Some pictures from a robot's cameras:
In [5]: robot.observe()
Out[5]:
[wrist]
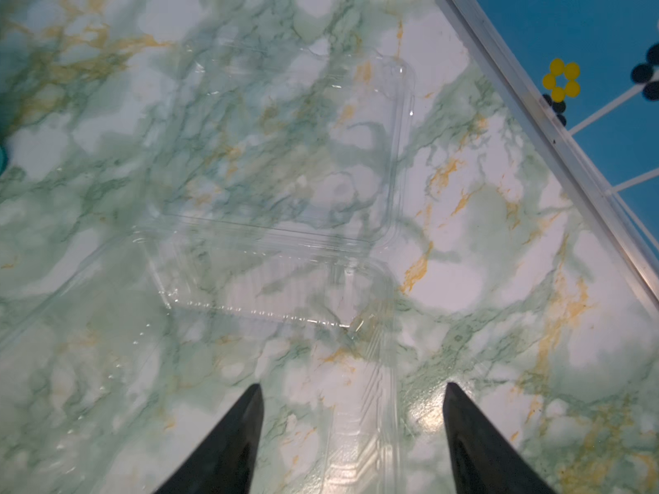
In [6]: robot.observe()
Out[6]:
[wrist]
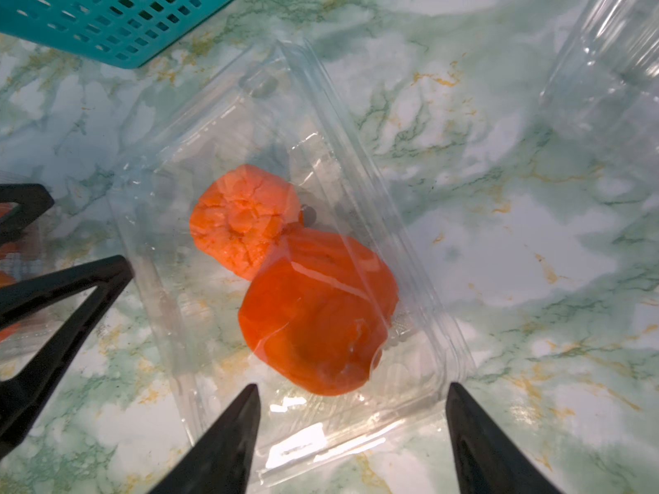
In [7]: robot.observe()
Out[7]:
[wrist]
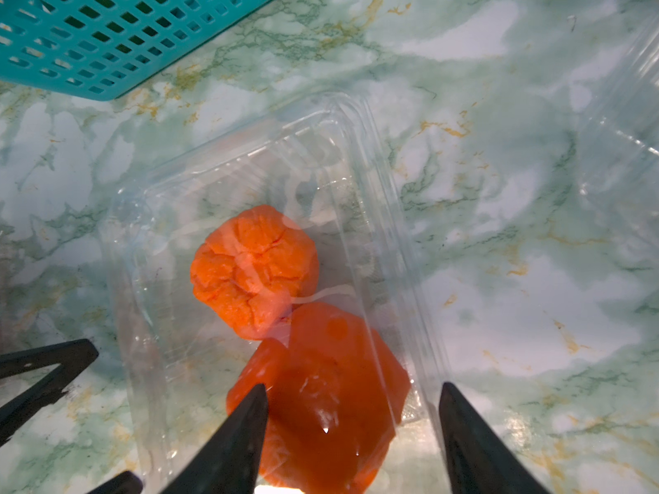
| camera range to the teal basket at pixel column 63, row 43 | 164 millimeters |
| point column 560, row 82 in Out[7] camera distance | 147 millimeters |
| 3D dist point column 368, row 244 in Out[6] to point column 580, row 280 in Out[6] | 118 millimeters |
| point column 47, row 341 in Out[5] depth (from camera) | 205 millimeters |
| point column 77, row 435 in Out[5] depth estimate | 199 millimeters |
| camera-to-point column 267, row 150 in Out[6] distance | 205 millimeters |
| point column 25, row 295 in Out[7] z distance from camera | 239 millimeters |
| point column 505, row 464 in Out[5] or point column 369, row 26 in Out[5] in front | point column 505, row 464 in Out[5] |
